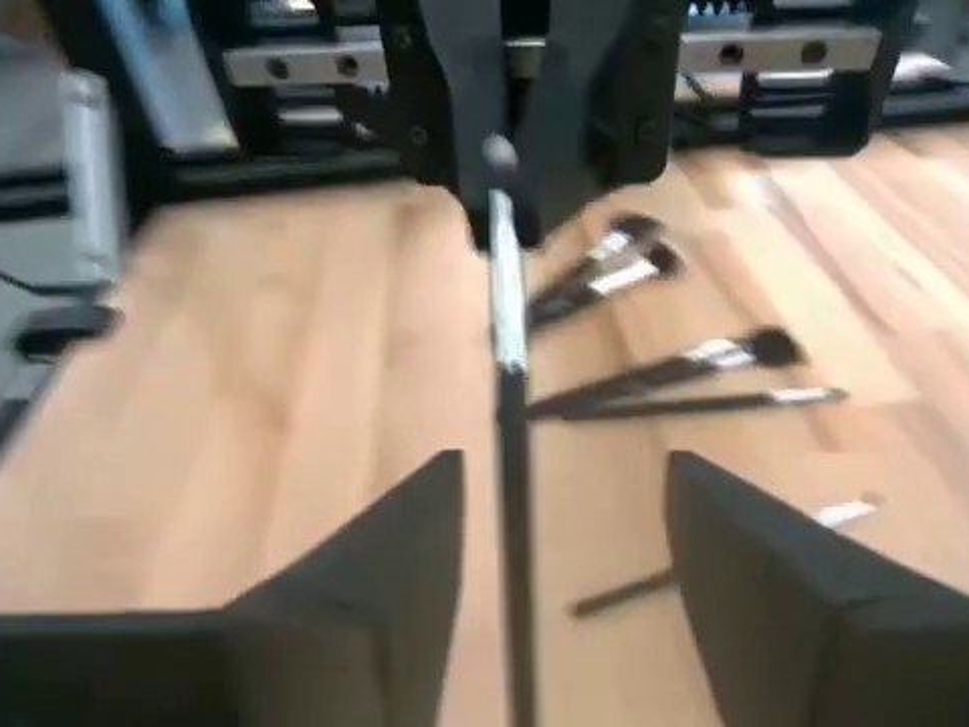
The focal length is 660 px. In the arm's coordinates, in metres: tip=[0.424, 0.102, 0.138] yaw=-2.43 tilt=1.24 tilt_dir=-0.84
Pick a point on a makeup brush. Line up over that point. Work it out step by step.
Makeup brush: at (766, 350)
Spot straight below the gripper: below the picture
Error right in the picture ≈ 0.119 m
Error up in the picture ≈ 0.207 m
Picture right, in the arm's axes = (cos(yaw), sin(yaw)) = (cos(-2.43), sin(-2.43)) = (-0.757, -0.653)
Picture up, in the arm's axes = (-sin(yaw), cos(yaw)) = (0.653, -0.757)
Move = error right · picture right + error up · picture up = 0.119 · (-0.757, -0.653) + 0.207 · (0.653, -0.757) = (0.045, -0.234) m
Target = tip + move = (0.424, 0.102) + (0.045, -0.234) = (0.469, -0.132) m
Length of the move = √(0.045² + (-0.234)²) = 0.238 m
Lined up before the move (within 0.02 m)? 0.238 ≥ 0.02, so no
